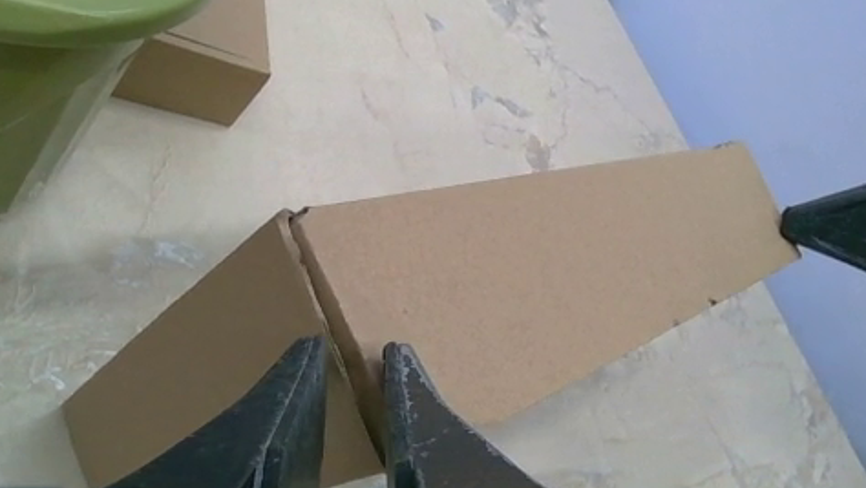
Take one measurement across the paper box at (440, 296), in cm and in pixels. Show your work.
Actual span: about 31.2 cm
Endpoints: (74, 445), (755, 169)
Span in pixels = sqrt((755 - 74)^2 + (445 - 169)^2) = 735 px
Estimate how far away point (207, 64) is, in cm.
35.1
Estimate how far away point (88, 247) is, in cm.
32.0
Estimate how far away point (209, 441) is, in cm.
9.2
